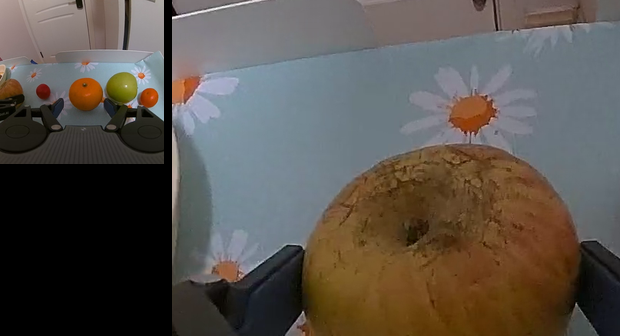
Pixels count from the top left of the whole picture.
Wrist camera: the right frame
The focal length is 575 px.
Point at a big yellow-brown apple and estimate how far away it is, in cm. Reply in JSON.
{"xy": [442, 277], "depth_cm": 11.5}
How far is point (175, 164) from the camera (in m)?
0.194
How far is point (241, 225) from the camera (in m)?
0.216
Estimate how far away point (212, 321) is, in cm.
8.5
